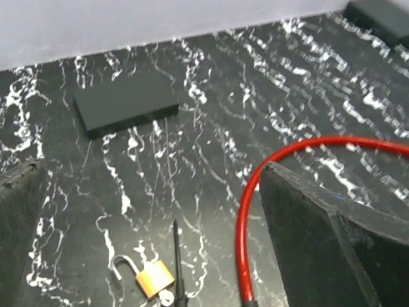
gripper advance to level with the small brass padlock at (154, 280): 5 cm
